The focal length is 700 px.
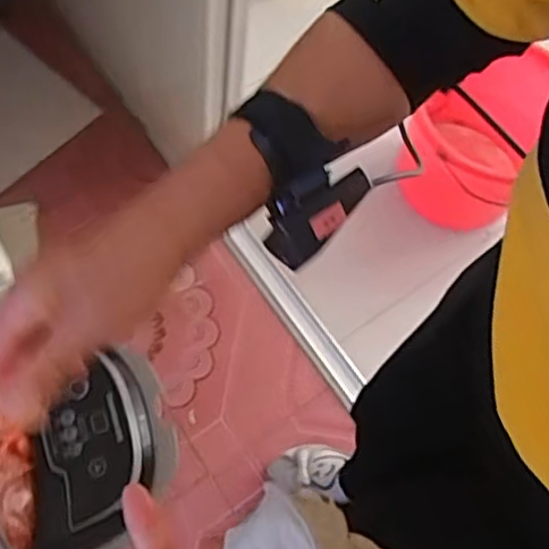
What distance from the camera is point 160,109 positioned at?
61.92 inches

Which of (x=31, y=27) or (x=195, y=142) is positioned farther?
(x=31, y=27)

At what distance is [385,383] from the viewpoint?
949 mm

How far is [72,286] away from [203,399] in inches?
39.00

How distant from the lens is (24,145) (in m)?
1.509

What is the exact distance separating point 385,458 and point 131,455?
356mm

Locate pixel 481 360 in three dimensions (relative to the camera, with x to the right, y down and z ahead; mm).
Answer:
(267, 106, 924)

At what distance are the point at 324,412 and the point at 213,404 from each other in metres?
0.206

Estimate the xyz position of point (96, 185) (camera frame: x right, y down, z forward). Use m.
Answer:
(-0.380, -0.195, 1.494)

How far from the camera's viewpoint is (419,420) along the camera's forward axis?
91.8cm

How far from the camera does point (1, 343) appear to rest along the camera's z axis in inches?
13.81

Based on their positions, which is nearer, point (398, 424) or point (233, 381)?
point (398, 424)

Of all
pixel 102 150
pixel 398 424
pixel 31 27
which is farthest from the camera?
pixel 31 27

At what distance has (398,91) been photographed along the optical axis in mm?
404

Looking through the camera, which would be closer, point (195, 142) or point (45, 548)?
point (45, 548)

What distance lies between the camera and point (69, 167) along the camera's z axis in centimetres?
150.0

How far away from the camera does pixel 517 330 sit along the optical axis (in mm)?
343

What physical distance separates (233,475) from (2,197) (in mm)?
723

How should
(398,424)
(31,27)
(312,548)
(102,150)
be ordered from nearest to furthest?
(312,548)
(398,424)
(102,150)
(31,27)

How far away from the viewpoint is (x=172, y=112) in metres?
1.588

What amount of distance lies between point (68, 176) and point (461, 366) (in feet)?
3.100

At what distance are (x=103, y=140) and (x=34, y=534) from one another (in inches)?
33.40

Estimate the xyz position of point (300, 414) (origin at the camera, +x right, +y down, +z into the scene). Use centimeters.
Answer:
(4.8, 25.2, 133.7)
